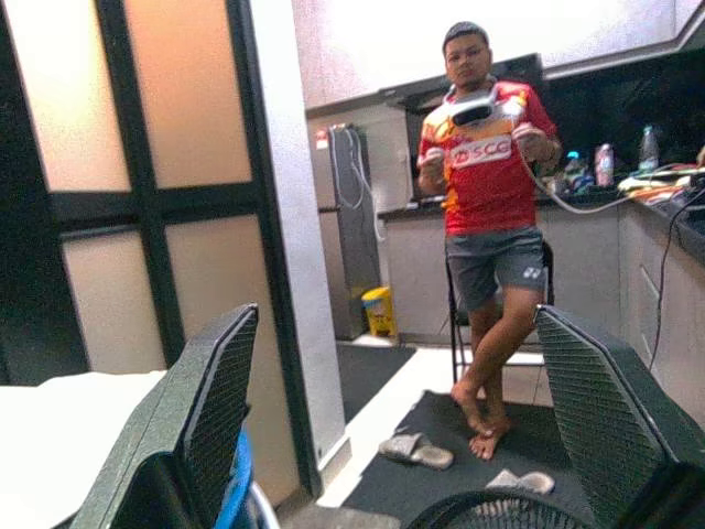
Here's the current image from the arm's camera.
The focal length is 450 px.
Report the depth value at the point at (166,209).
~95.8 centimetres
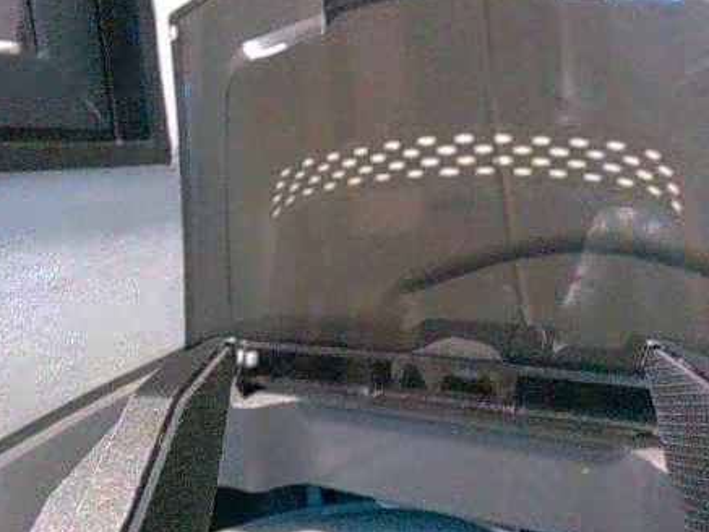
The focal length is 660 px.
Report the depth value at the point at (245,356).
~47.5 centimetres
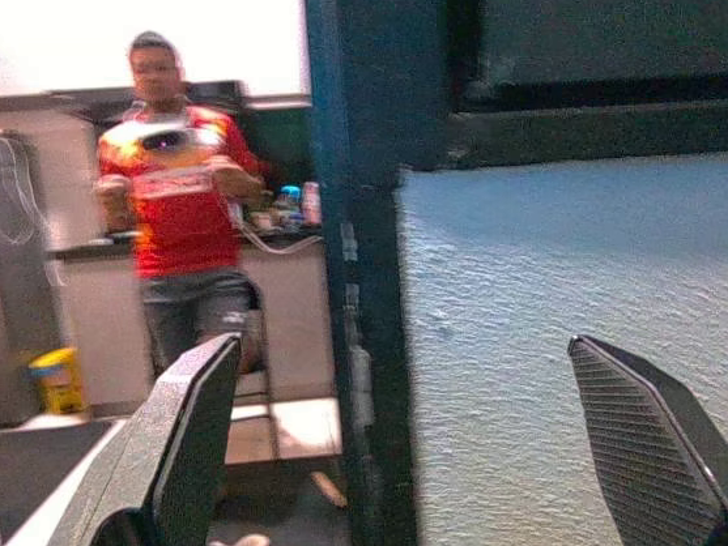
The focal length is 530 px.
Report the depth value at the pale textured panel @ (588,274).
~25.6 centimetres
